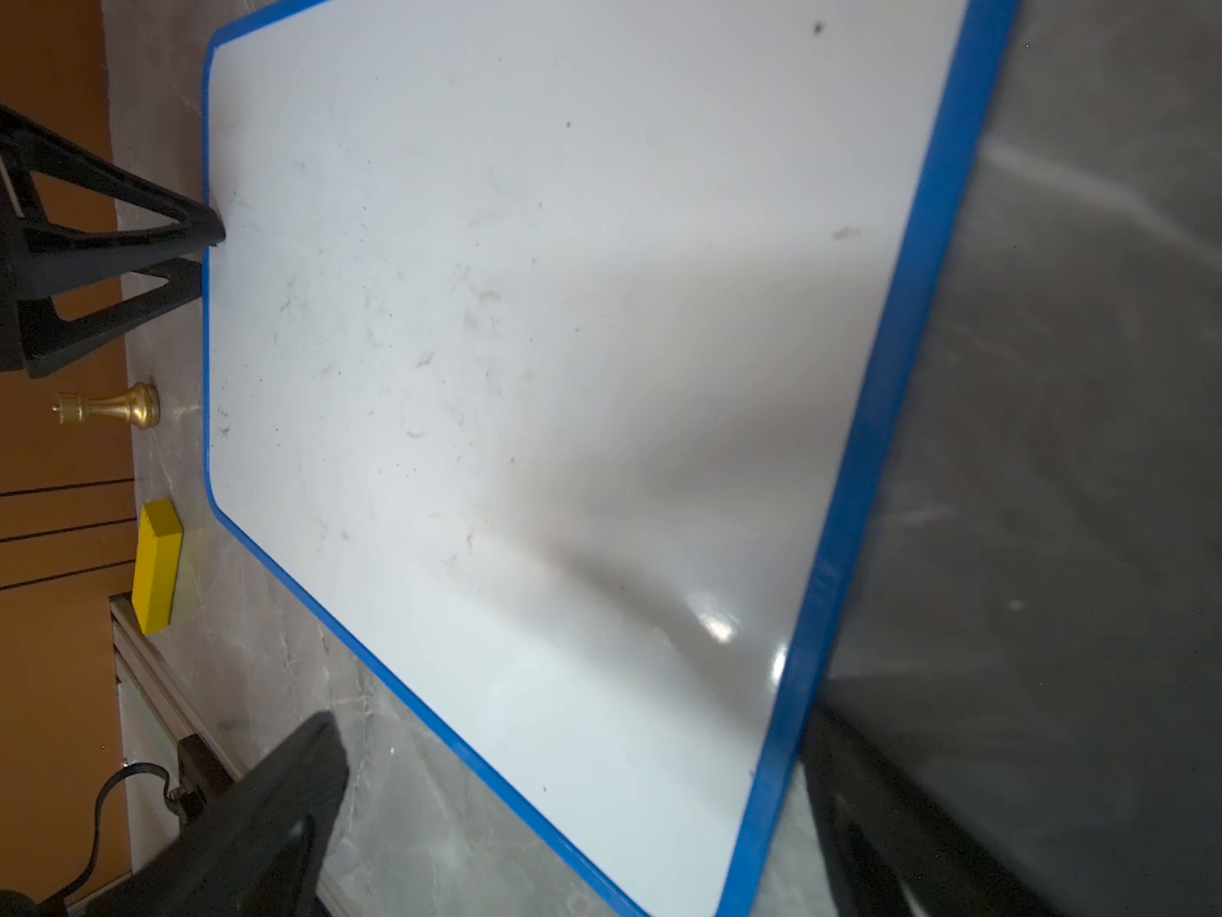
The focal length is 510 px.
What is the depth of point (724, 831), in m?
0.113
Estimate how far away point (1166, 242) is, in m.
0.067
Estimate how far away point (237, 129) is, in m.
0.227
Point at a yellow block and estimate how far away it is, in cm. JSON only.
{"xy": [159, 533], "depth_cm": 32.1}
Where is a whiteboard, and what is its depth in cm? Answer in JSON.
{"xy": [592, 224], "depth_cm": 11.7}
